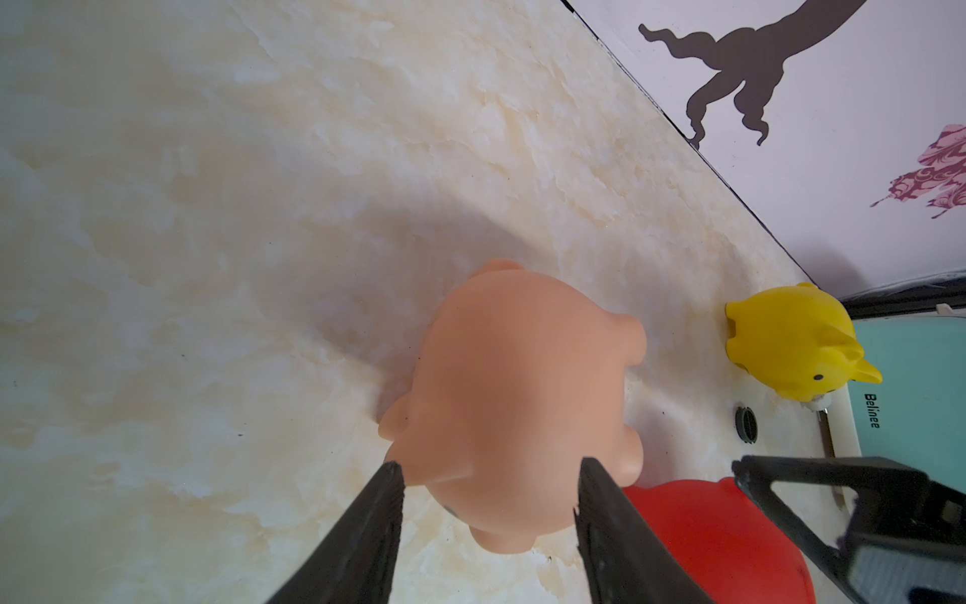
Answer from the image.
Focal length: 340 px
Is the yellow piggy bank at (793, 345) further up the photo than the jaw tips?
Yes.
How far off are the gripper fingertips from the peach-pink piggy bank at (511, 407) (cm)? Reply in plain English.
Distance from the claw tips to the peach-pink piggy bank at (511, 407) is estimated at 3.1 cm.
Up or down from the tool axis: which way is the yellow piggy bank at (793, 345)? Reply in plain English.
For pointing at the yellow piggy bank at (793, 345), the required vertical shift in the gripper's own frame is down.
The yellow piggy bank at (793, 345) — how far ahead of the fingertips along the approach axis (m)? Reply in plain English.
The remaining forward travel before the fingers are even with the yellow piggy bank at (793, 345) is 0.223 m.
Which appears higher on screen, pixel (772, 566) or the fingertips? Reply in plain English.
The fingertips are higher in the photo.
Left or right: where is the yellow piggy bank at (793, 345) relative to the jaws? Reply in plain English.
Measured against the claw, the yellow piggy bank at (793, 345) lies right.
